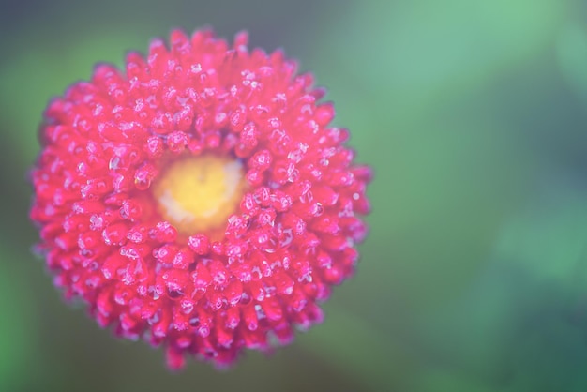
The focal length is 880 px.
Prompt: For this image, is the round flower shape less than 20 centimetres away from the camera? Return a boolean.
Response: true

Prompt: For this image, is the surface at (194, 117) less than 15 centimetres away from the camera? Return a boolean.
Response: true

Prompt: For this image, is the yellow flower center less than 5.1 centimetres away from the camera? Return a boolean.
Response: false

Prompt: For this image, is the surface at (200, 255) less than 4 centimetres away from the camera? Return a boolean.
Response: false

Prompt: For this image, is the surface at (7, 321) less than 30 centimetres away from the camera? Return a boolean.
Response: true

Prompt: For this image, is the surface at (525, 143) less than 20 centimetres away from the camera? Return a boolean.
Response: true

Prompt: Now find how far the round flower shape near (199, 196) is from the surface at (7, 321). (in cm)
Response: 3.9 centimetres

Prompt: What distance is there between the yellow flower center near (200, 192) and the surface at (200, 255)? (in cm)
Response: 1.0 centimetres

